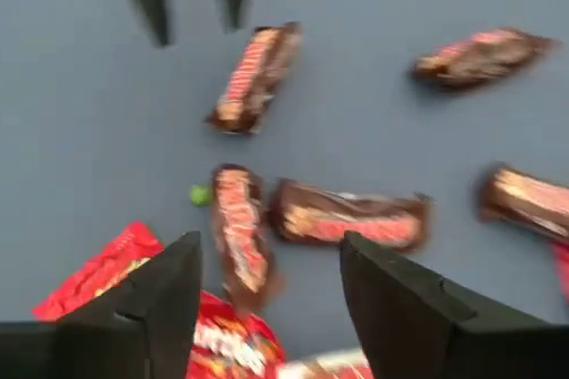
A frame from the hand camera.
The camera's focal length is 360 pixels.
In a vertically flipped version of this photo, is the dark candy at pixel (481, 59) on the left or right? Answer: right
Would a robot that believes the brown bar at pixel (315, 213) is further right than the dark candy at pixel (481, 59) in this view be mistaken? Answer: yes
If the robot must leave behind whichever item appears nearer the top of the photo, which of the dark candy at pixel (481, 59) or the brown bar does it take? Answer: the brown bar
